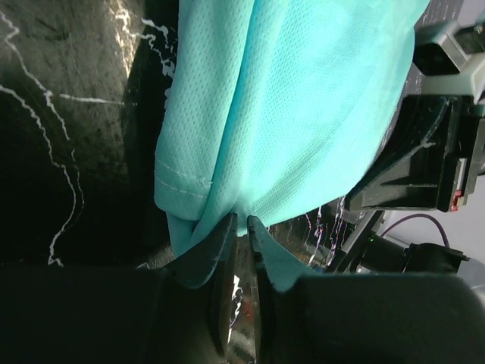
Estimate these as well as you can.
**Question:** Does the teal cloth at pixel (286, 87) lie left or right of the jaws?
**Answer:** right

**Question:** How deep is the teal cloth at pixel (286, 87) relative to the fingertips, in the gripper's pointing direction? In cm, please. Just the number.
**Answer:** 3.9

